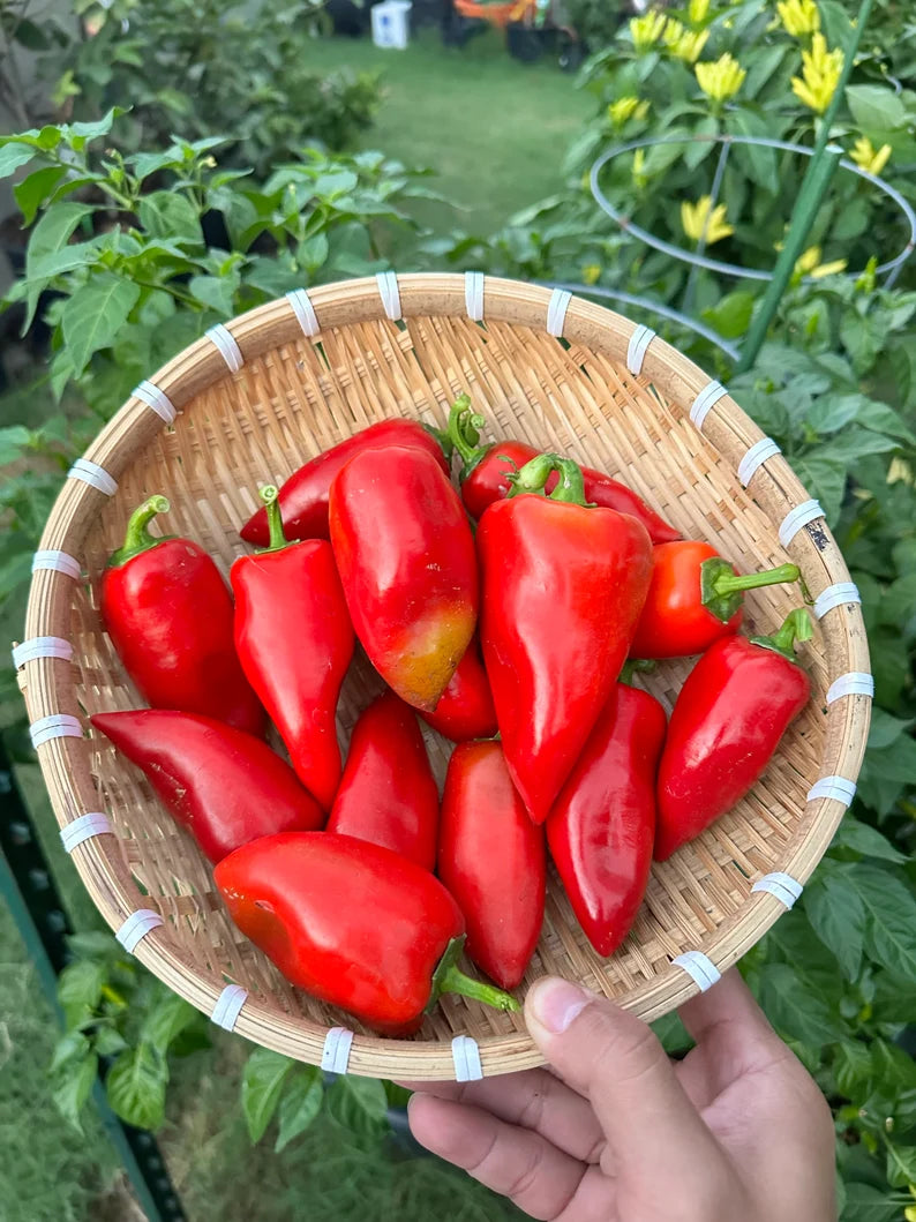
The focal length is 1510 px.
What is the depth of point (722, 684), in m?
0.50
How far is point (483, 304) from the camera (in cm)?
54.2
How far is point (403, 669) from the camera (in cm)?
49.4
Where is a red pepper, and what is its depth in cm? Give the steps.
Position in the image: (555, 620)
Endpoints: (540, 822), (565, 458)
Apparent span = sqrt((565 - 540)**2 + (822 - 458)**2) = 365 px
Real span ~ 11.9 cm
Distance = focal length * real span / apparent span = 1510 * 11.9 / 365 = 49.2 cm
